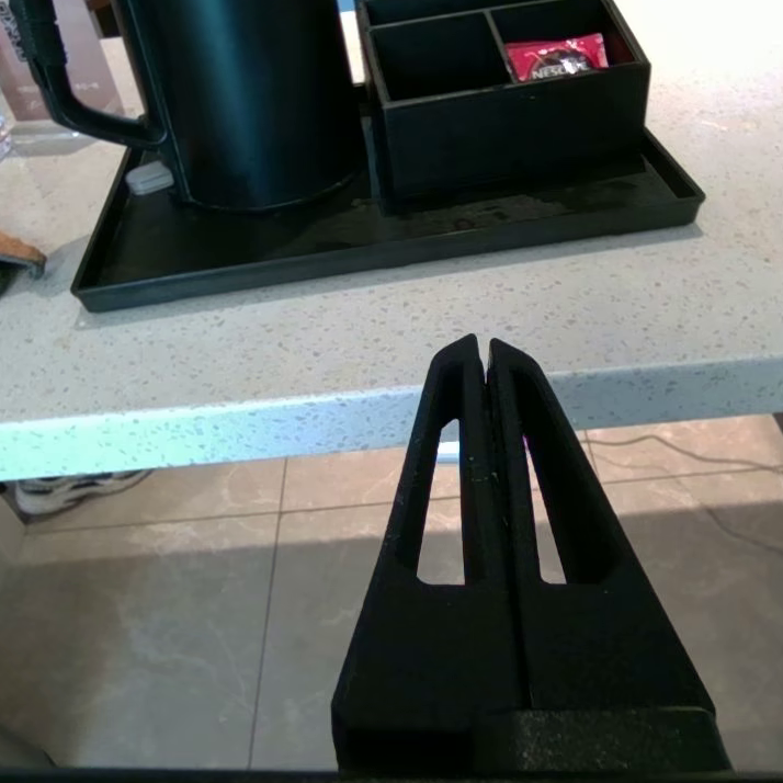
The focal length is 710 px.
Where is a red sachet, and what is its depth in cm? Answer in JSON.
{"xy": [540, 53], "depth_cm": 47.8}
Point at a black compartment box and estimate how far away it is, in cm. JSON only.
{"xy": [477, 129], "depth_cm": 43.6}
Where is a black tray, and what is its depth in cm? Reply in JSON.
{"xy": [170, 252], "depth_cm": 43.3}
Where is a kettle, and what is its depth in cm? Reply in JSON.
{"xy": [248, 124], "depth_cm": 42.2}
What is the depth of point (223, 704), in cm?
112.7
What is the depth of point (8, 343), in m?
0.384
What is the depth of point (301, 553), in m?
1.313
